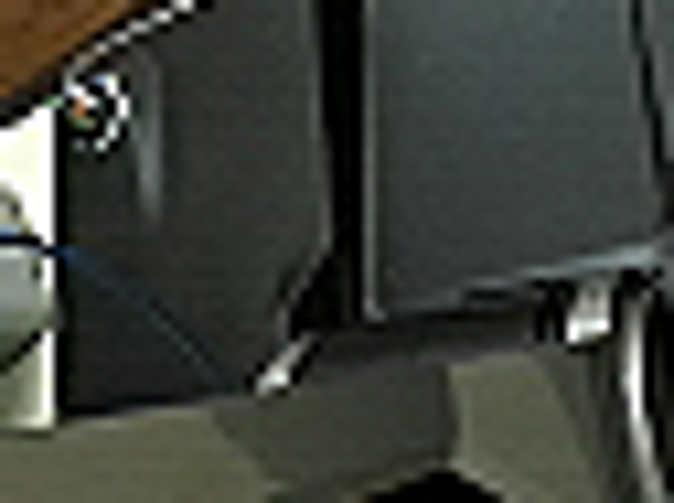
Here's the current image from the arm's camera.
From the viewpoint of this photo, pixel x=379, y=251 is 22 in away.
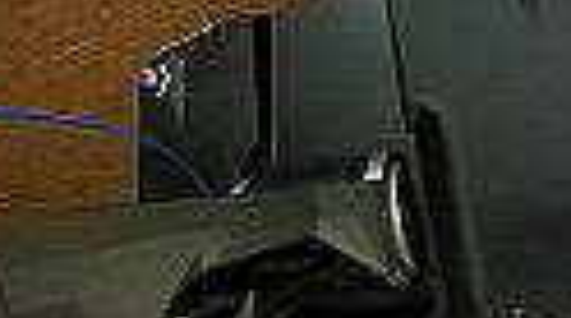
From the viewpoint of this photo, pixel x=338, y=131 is 20 in away.
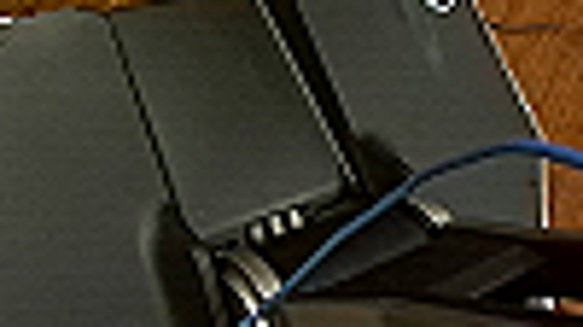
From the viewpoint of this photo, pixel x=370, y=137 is 21 in away.
